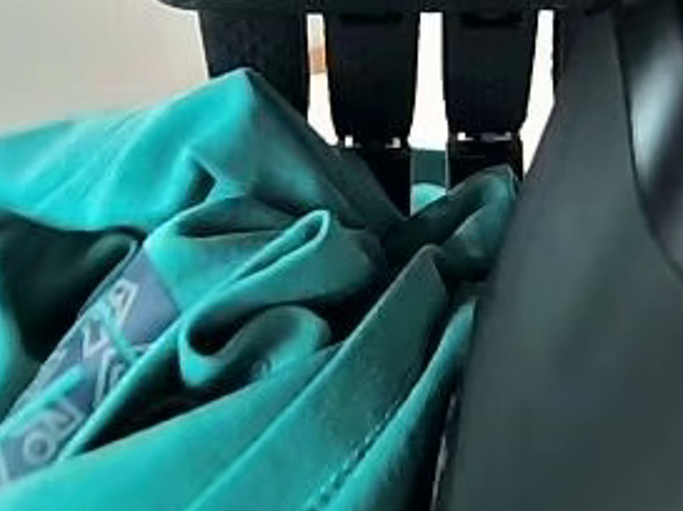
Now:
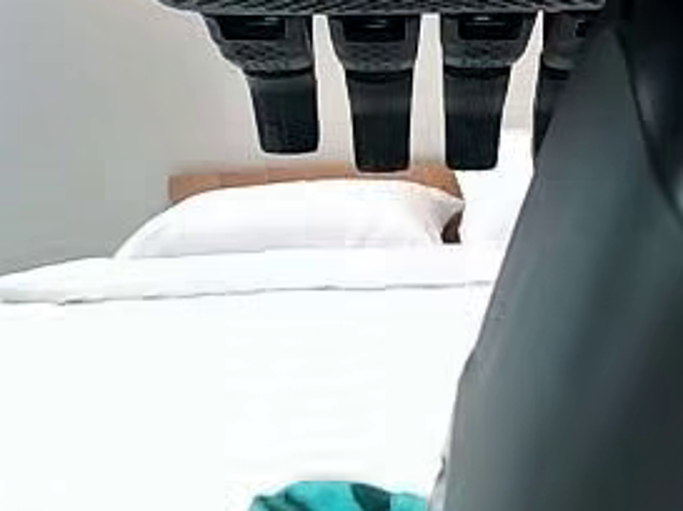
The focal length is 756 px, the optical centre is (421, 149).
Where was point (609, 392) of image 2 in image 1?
on the gripper
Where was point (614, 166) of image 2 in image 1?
on the gripper
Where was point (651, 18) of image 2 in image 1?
on the gripper
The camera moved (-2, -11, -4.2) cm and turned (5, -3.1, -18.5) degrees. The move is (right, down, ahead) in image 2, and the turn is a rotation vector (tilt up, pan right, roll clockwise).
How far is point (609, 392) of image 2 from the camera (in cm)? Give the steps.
Same point in image 1: it moves with the camera, so can't triangulate
Depth ≈ 6.3 cm
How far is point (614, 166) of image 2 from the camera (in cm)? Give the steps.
Same point in image 1: it moves with the camera, so can't triangulate
Depth ≈ 6.1 cm
